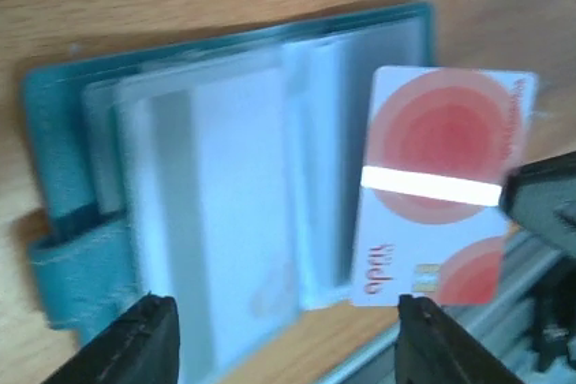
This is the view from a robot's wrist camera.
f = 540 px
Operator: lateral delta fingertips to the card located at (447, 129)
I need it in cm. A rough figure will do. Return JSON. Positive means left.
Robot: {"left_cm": -5}
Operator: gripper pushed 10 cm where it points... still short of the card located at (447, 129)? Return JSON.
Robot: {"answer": false}
